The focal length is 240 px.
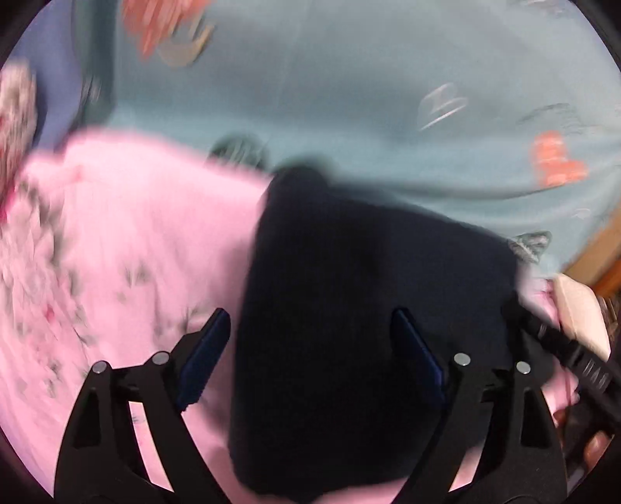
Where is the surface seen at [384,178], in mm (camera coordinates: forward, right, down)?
(255, 84, -78)

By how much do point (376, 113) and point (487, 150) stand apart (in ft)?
0.504

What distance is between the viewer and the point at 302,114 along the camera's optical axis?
0.227 m

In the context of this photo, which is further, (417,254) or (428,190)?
(428,190)

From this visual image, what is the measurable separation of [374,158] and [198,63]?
22.3 cm

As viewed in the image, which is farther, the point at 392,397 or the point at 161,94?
the point at 161,94

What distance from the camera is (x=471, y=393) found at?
4.9 cm

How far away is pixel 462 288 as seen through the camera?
0.431 ft

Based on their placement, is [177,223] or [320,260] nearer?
[320,260]

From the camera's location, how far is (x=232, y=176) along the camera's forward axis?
21.2cm

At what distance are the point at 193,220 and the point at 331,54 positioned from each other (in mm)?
200

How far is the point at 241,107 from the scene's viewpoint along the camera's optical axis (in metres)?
0.223

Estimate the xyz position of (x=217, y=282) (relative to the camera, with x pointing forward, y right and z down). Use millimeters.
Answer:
(172, -71, 27)

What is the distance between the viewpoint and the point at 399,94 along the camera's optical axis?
0.195 meters

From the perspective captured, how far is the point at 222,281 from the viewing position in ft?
0.572

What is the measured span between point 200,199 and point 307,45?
17.7cm

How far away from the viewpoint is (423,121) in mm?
213
